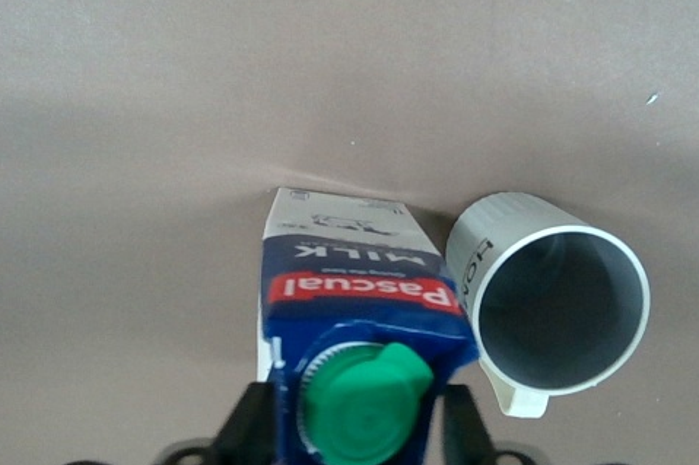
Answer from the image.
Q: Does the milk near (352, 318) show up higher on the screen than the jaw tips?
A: yes
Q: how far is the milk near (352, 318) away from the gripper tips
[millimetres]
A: 40 millimetres
